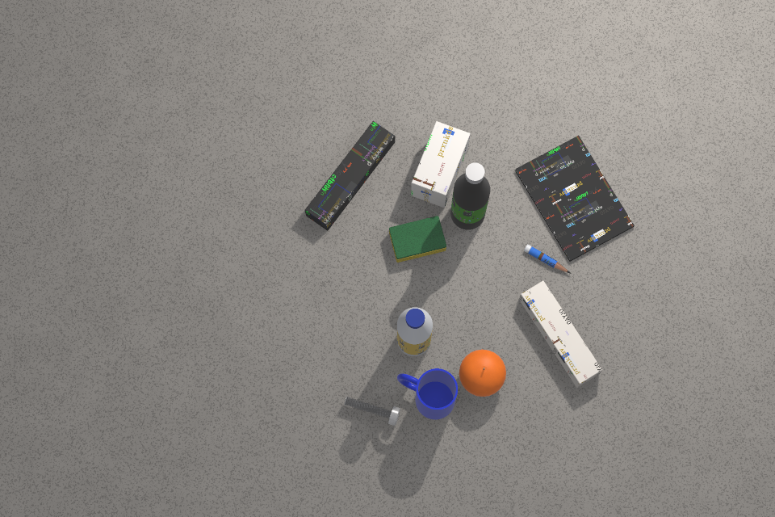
> does the mug near (433, 392) sit further than 6 meters away from the lens
No.
> What's the distance to the bolt near (374, 409) from the camera position? [meters] Number only.
2.32
> Tell me the distance from the viewpoint to pixel (400, 177). [meters] Number only.
2.44
> distance from camera to the sponge near (417, 239)? [meters] Number only.
2.38
> Estimate how far the bottle near (470, 198) lies from the mug near (433, 392) in the physical scene. [meters] Number only.
0.33
